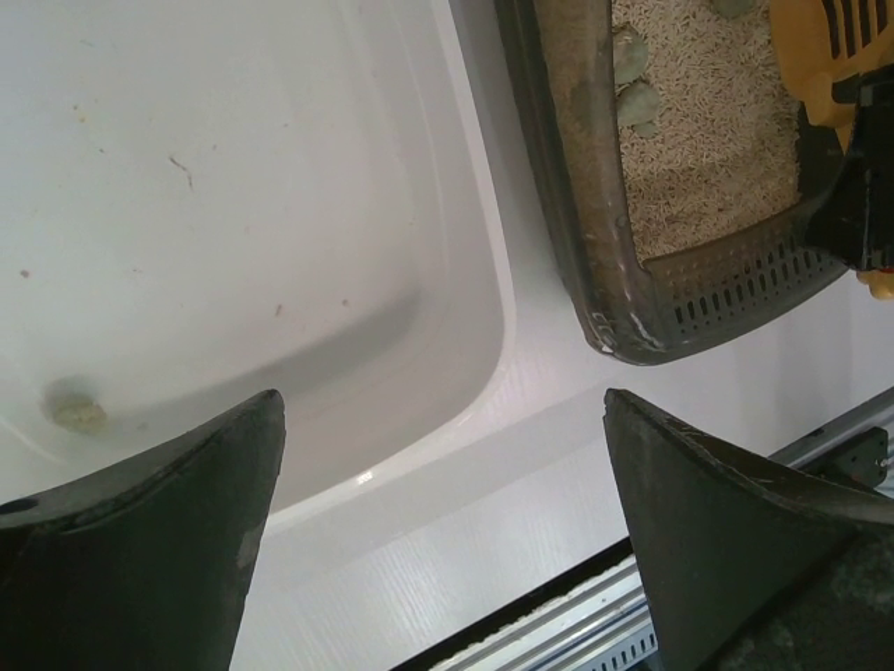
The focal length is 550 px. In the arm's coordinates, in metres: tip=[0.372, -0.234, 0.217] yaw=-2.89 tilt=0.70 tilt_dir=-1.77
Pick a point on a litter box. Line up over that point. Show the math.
Litter box: pixel (662, 308)
Spot straight below the gripper: (335, 291)
Error right in the image ≈ 0.185 m
Error up in the image ≈ -0.012 m
Image right, in the arm's axes = (cos(yaw), sin(yaw)) = (cos(-2.89), sin(-2.89)) = (-0.969, -0.249)
Image up, in the arm's axes = (-sin(yaw), cos(yaw)) = (0.249, -0.969)
Move = error right × image right + error up × image up = 0.185 × (-0.969, -0.249) + (-0.012) × (0.249, -0.969) = (-0.182, -0.034) m
Goal = tip + move = (0.372, -0.234) + (-0.182, -0.034) = (0.190, -0.268) m
Distance to move = √((-0.182)² + (-0.034)²) = 0.185 m
Already lined up (within 0.02 m)? 0.185 ≥ 0.02, so no
